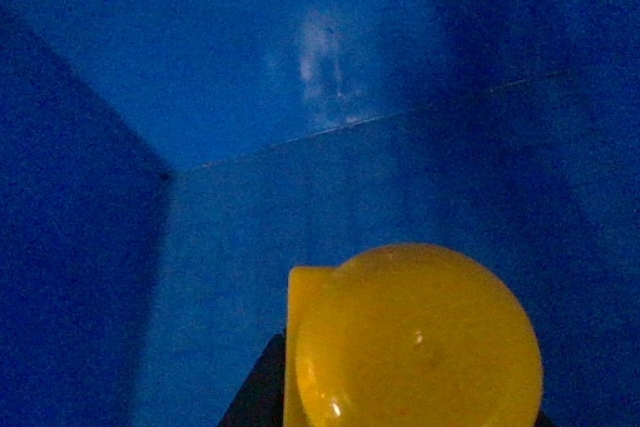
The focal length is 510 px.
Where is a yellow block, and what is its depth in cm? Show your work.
Position in the image: (410, 381)
Edges: (285, 384), (542, 395)
Span in the image = √((542 − 285)² + (395 − 384)²) = 257 px
Actual span ≈ 3.4 cm
Distance = focal length × actual span ÷ span in the image = 510 × 3.4 ÷ 257 = 6.7 cm
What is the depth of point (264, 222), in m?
0.331
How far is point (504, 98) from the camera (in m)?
0.326
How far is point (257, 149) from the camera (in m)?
0.365
